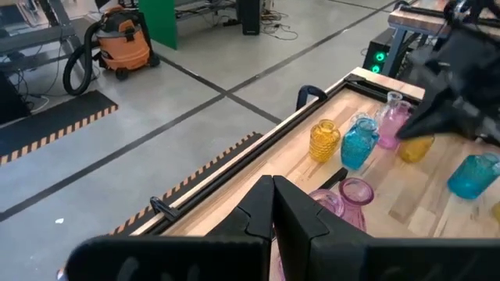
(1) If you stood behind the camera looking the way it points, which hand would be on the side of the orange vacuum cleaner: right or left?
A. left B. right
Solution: A
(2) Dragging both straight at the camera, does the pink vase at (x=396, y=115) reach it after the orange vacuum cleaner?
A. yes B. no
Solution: B
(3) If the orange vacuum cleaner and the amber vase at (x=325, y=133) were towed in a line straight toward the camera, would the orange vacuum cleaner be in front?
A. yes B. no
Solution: B
